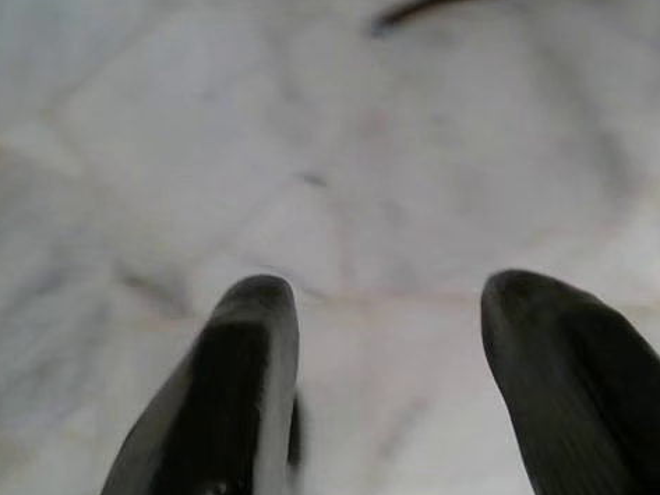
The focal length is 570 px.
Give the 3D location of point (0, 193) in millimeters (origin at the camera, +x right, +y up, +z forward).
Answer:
(-490, 81, 835)

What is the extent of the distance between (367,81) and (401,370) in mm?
417

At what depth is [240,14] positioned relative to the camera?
33.78 inches

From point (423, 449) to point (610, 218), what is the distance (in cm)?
41.0

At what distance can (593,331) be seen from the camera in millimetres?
70

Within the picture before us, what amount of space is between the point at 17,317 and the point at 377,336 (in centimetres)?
51.6

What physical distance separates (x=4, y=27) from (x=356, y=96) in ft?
1.865

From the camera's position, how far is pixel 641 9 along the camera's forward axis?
2.752 ft

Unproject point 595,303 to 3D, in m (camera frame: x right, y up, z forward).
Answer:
(0.036, -0.008, 0.077)

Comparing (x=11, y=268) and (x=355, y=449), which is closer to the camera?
(x=355, y=449)

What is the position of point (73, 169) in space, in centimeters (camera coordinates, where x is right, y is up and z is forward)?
(-38.0, 11.5, 83.3)

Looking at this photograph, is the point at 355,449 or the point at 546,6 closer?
the point at 355,449

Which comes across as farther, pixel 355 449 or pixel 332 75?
pixel 332 75

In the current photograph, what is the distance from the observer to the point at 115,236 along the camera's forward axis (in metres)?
0.809

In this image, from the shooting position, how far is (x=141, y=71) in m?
0.852

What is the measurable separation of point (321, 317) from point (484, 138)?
13.64 inches

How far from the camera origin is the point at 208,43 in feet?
2.795

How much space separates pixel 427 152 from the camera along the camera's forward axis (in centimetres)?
79.9

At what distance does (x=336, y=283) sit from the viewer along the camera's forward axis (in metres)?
0.734

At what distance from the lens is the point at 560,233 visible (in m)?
0.769

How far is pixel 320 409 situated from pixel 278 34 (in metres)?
0.545
